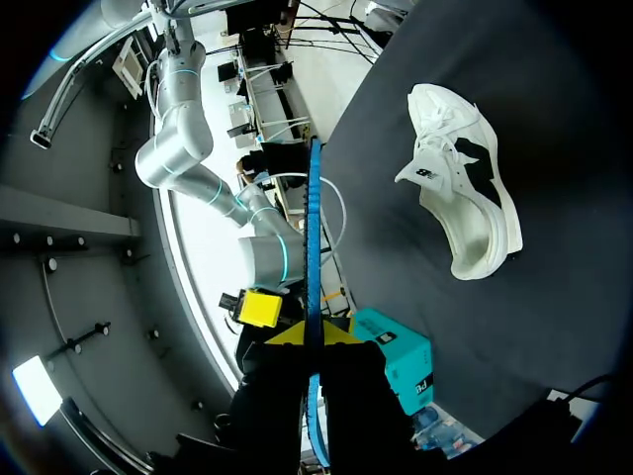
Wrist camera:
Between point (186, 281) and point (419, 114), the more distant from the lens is point (186, 281).
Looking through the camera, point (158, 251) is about 2.53 m away.
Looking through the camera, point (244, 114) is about 3.07 m away.
